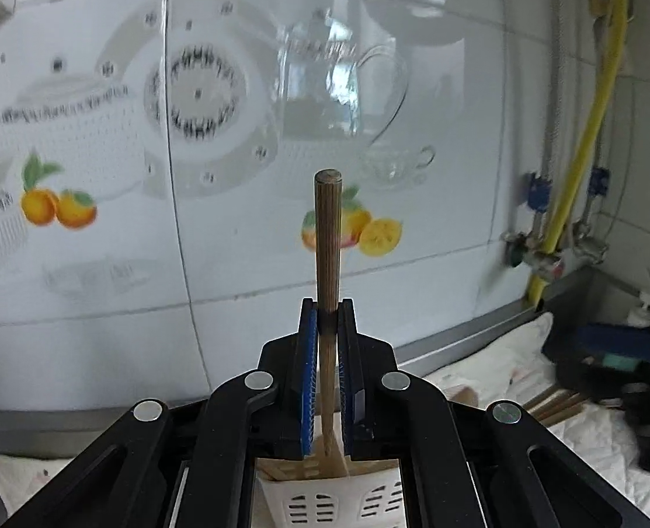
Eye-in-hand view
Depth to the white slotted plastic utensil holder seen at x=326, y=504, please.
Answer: Depth: 24.4 cm.
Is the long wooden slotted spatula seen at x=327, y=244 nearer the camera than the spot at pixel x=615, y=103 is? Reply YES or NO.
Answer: YES
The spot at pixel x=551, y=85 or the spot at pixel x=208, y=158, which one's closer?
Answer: Looks like the spot at pixel x=208, y=158.
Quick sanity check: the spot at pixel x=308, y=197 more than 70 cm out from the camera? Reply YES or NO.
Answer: NO
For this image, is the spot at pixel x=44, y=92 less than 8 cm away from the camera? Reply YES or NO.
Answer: NO
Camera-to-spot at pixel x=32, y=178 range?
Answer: The spot at pixel x=32, y=178 sits about 19.1 cm away.
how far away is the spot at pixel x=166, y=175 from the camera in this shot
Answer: 23.3 cm or so.
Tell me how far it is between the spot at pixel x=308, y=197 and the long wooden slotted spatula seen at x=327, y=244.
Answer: My estimate is 18.7 cm.
